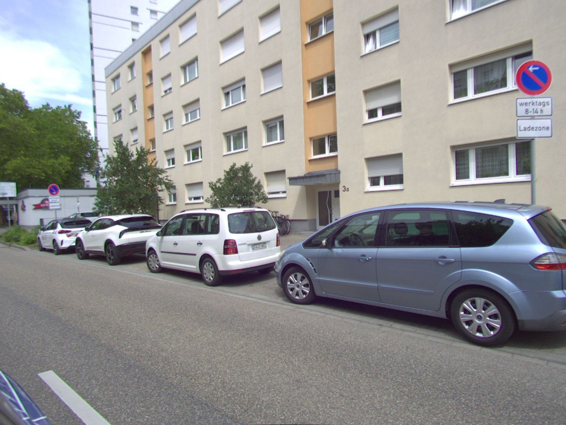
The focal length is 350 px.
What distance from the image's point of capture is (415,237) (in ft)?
14.8

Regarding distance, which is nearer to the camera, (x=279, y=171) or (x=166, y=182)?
(x=279, y=171)

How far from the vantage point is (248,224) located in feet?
24.5

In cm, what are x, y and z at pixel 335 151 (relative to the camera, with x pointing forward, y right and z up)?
(1640, 243, 277)

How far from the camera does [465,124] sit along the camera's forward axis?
466 inches

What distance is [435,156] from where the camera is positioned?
41.2 ft

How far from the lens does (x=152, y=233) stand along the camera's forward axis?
9.47 meters

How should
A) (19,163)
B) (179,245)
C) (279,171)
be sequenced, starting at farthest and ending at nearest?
(19,163)
(279,171)
(179,245)

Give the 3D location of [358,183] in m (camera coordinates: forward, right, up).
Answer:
(14.95, 3.20, 1.19)

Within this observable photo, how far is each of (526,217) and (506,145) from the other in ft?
30.6

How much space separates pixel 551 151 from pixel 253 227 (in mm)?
9116

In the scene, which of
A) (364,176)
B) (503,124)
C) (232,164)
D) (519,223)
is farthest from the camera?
(232,164)

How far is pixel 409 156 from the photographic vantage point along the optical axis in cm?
1324

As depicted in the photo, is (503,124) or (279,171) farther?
(279,171)

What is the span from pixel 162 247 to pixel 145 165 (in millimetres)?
17500

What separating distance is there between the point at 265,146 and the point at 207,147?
5858 millimetres

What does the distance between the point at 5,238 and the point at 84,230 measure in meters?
13.6

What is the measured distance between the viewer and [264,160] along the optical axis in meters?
19.3

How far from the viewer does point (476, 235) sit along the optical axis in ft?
13.2

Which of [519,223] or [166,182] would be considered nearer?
[519,223]

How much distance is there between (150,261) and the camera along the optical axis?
9529 mm

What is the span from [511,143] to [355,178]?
578 cm

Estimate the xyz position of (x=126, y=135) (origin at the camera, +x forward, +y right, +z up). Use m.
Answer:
(32.93, -14.42, 6.88)
